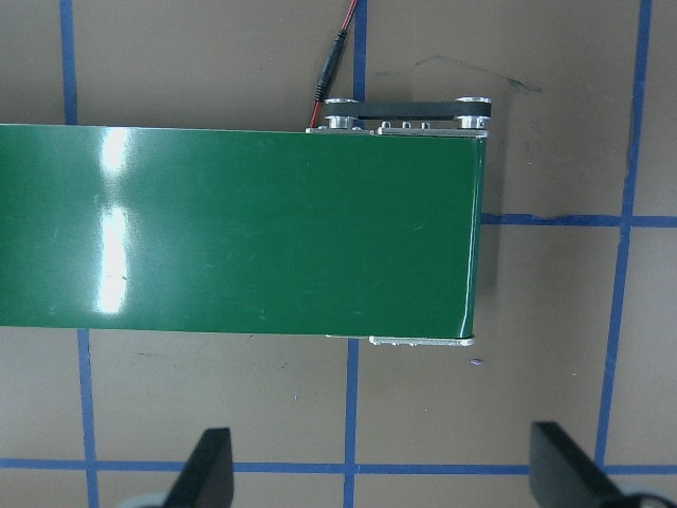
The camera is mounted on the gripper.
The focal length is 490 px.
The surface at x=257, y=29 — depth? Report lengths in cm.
40.4
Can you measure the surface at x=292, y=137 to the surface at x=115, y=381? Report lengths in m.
0.283
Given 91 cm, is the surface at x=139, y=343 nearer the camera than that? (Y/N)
Y
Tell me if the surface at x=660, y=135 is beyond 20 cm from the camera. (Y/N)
Y
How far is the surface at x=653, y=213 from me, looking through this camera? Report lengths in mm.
431
